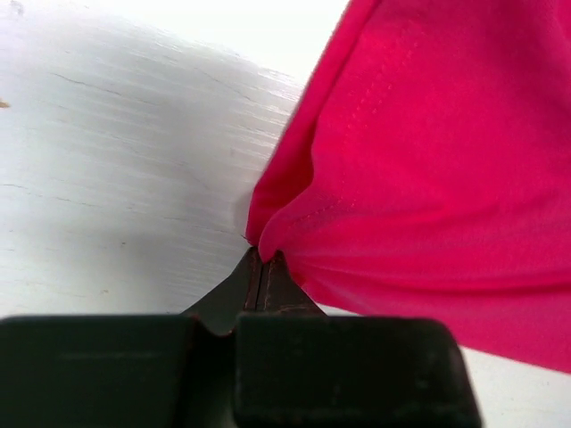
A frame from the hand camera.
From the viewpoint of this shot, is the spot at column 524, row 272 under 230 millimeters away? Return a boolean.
True
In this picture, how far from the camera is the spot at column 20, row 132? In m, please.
0.117 meters.
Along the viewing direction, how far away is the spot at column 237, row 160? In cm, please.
13.2 centimeters.
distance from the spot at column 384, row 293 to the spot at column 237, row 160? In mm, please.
93 millimeters.
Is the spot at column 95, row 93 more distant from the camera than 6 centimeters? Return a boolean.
True
